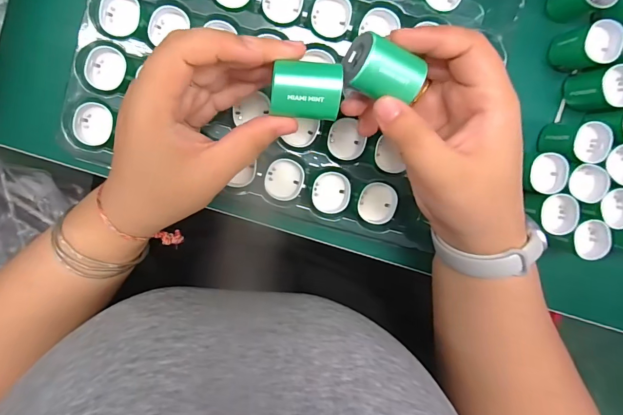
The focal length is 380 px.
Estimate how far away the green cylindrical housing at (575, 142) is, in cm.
29.4
